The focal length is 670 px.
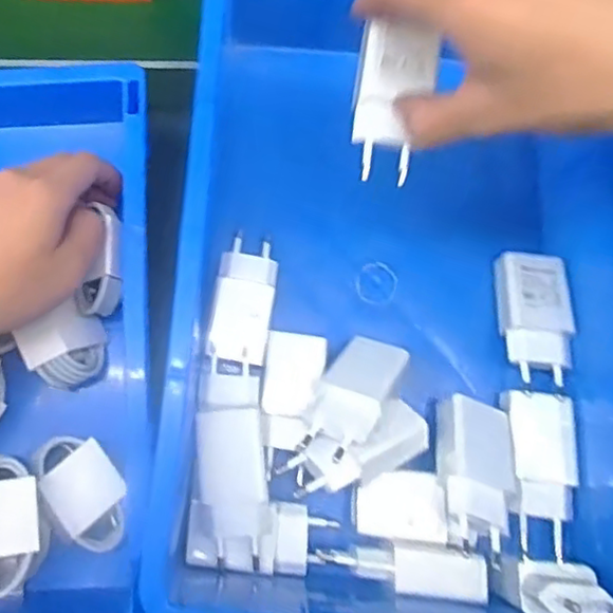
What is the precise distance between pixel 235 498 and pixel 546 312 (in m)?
0.209

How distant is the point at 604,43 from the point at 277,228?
9.20 inches

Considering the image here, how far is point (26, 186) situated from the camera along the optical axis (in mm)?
314

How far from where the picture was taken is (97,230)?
357 mm

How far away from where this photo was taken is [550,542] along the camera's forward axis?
41.9 centimetres

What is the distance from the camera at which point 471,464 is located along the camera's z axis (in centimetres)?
38.9

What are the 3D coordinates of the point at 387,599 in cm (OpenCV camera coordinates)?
(3.7, 14.6, 38.7)

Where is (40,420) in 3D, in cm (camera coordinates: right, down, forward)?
(-15.7, 6.6, 39.0)

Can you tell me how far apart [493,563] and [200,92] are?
0.935ft

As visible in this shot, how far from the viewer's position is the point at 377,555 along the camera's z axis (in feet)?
1.267

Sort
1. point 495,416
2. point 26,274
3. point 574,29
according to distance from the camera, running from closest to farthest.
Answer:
point 574,29
point 26,274
point 495,416

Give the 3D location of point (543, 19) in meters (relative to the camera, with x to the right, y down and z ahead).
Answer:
(0.083, -0.102, 0.241)

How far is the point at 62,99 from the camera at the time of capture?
422 millimetres

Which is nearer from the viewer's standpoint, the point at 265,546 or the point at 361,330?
the point at 265,546

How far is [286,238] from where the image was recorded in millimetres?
435

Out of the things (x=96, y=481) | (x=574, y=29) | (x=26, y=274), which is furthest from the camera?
(x=96, y=481)

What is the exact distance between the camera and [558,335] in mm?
425

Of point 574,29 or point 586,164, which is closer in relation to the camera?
point 574,29

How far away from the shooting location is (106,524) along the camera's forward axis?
14.90 inches

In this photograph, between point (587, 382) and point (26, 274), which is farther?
point (587, 382)

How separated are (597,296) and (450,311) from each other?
3.19 inches

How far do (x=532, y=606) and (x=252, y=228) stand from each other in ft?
0.790

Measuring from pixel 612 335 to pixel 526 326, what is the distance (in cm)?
4.2
